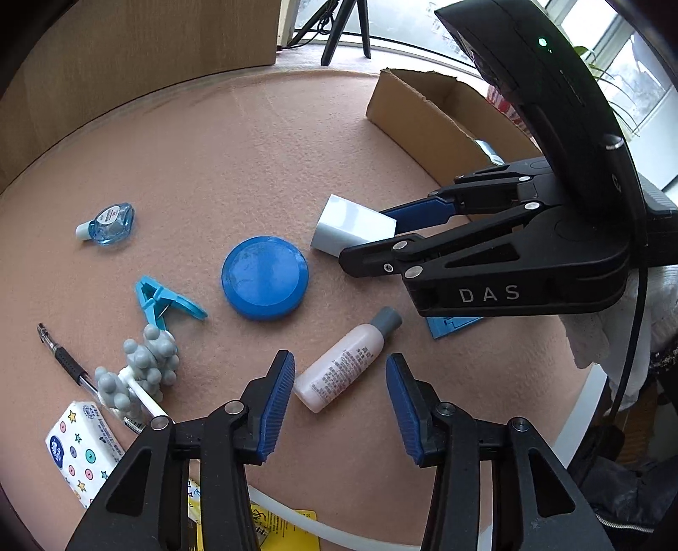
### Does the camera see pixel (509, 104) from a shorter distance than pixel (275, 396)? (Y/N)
N

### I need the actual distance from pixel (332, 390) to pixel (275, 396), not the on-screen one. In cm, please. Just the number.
4.0

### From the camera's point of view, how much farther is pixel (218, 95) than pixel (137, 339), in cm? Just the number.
9.5

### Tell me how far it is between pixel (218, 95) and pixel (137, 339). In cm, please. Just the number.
26.7

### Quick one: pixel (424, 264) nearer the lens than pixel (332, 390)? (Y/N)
Y

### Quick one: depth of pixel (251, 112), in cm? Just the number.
20.6

